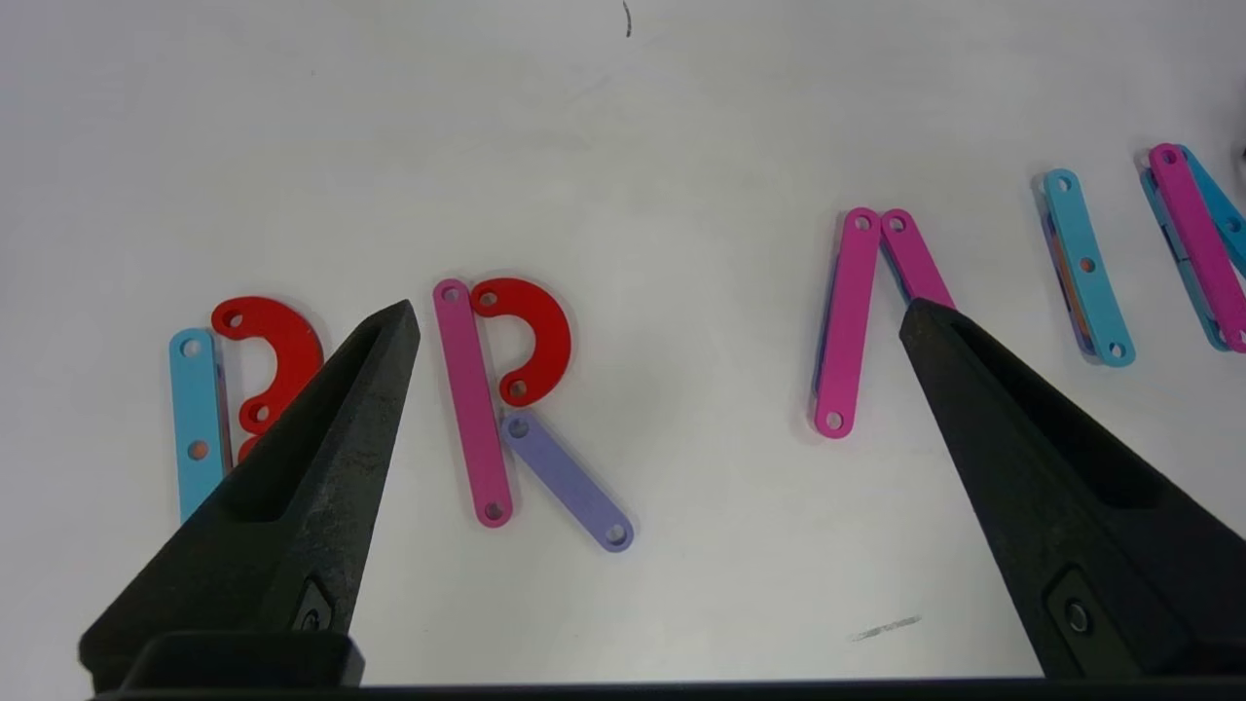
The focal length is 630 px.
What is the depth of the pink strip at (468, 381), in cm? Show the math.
Physical span: about 13.0 cm
Edge pixels: (448, 279), (497, 525)
Span in the image = sqrt((497 - 448)^2 + (525 - 279)^2) = 251 px
Depth = focal length * physical span / span in the image = 630 * 13.0 / 251 = 32.6 cm
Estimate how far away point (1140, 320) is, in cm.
36.5
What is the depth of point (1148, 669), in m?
0.067
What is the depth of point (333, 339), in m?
0.327
